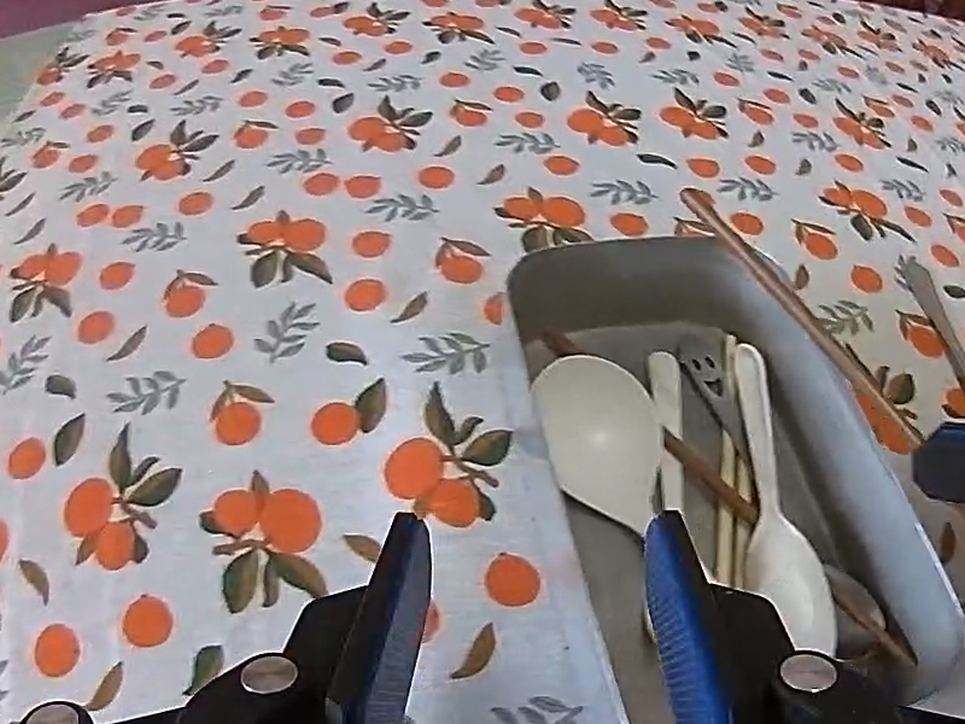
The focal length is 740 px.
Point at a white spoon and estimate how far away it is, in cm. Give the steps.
Position in the image: (603, 428)
Endpoints: (582, 355), (631, 532)
Size in the image = sqrt((631 - 582)^2 + (532 - 355)^2) = 184 px
Physical size ≈ 7.2 cm
Depth = focal length * physical size / size in the image = 740 * 7.2 / 184 = 29.0 cm
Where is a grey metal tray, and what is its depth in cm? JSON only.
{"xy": [869, 483], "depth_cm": 26.0}
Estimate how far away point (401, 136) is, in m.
0.440
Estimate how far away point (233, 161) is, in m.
0.414
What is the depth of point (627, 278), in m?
0.325
